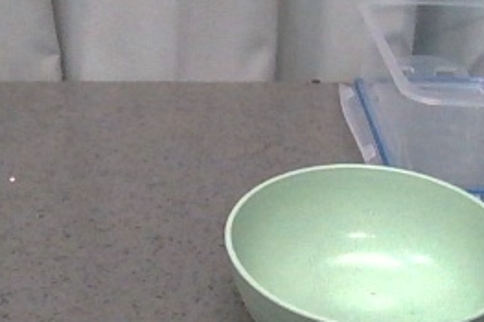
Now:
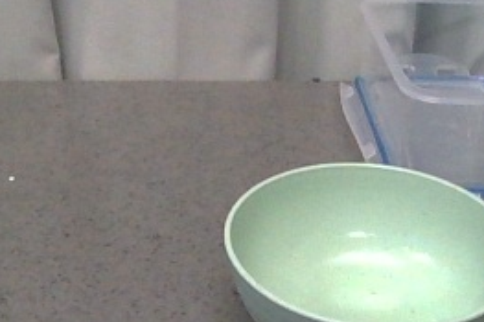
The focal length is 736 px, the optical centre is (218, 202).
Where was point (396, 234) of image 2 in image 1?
[396, 235]
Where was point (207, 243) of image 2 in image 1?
[207, 244]
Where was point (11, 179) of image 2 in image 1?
[12, 180]
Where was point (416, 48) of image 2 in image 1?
[416, 50]
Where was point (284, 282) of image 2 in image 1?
[285, 283]
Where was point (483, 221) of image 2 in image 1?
[482, 223]
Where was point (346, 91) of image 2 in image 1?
[346, 92]
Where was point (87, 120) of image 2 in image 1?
[87, 121]
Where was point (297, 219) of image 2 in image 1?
[297, 220]
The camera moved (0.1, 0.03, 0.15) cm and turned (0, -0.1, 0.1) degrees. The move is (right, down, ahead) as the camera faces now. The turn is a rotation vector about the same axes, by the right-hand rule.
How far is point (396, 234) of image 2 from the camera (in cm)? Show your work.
Match in image 1: (396, 235)
Lens distortion: small
With the camera's turn undone = (396, 235) rotated by (0, 0.1, -0.1) degrees = (397, 235)
Disparity in x = 397 - 396 = 1 px, too small to triangulate
Estimated depth ≈ 40.1 cm
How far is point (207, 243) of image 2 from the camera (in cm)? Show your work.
Match in image 1: (207, 244)
Lens distortion: small
With the camera's turn undone = (207, 244) rotated by (0, 0.1, -0.1) degrees = (208, 244)
Disparity in x = 208 - 207 = 1 px, too small to triangulate
Estimated depth ≈ 44.5 cm
